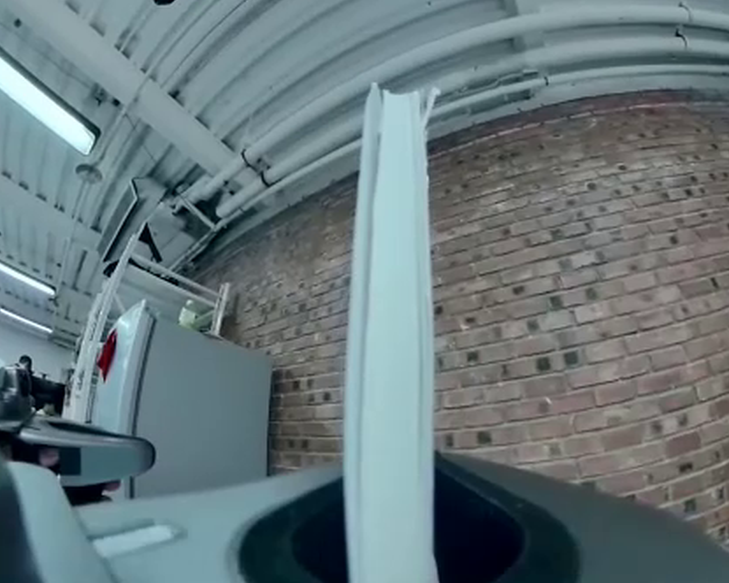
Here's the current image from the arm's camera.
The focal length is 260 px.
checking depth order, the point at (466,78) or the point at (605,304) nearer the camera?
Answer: The point at (605,304)
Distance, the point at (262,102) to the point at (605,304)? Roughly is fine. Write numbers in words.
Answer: One hundred ninety-eight centimetres
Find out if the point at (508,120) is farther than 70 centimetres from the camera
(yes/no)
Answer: Yes
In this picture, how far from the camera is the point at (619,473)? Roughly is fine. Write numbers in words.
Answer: Thirty-eight centimetres
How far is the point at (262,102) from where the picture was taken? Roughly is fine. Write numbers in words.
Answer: One hundred forty-six centimetres
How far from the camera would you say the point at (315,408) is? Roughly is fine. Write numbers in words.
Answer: Ninety-five centimetres
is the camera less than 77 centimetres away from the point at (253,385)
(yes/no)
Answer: No
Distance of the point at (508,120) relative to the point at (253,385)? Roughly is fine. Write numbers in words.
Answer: One hundred sixty-five centimetres
